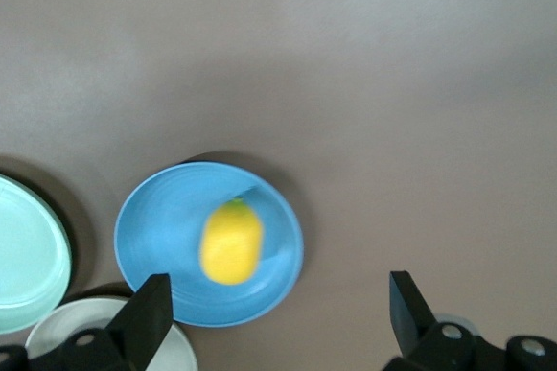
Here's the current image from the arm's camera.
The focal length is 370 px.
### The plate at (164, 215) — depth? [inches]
About 15.9 inches

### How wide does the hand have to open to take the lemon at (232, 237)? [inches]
About 2.3 inches

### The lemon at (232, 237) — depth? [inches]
About 14.2 inches

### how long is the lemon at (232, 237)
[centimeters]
About 8.5 centimeters

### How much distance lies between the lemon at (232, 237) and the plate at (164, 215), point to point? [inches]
About 3.7 inches

